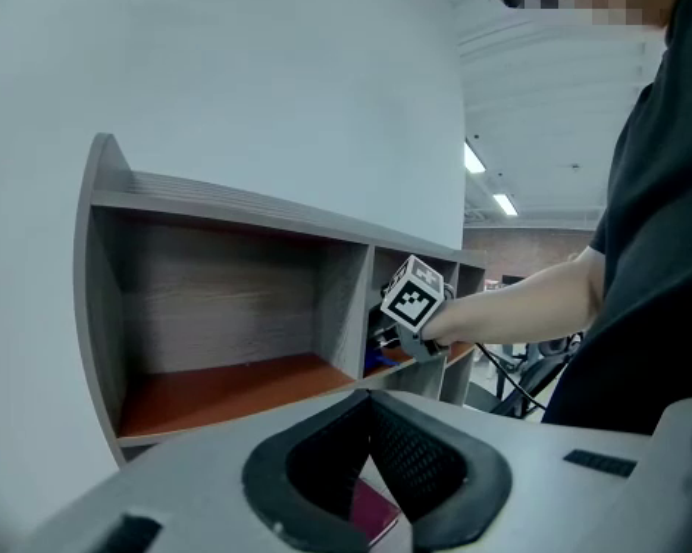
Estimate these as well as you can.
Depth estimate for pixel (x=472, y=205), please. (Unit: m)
3.792 m

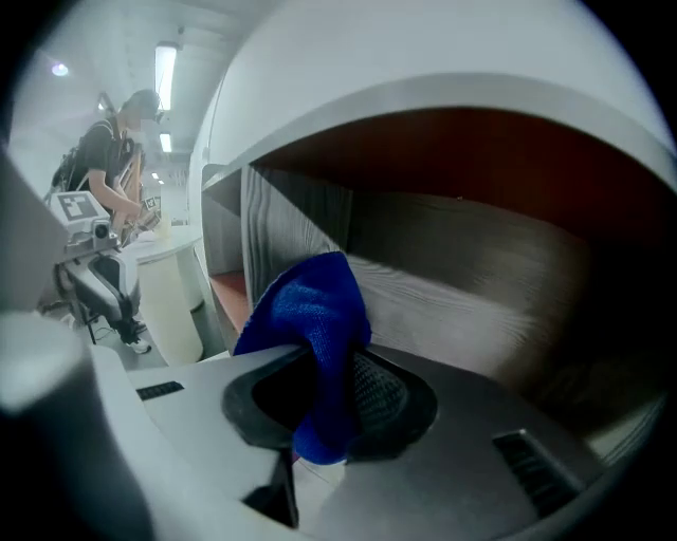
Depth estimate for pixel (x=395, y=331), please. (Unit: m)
0.193 m

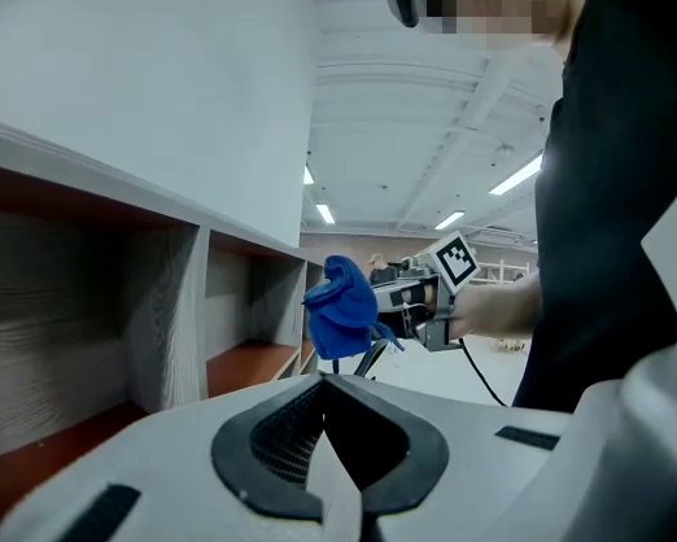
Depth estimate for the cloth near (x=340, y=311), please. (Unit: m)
0.237 m

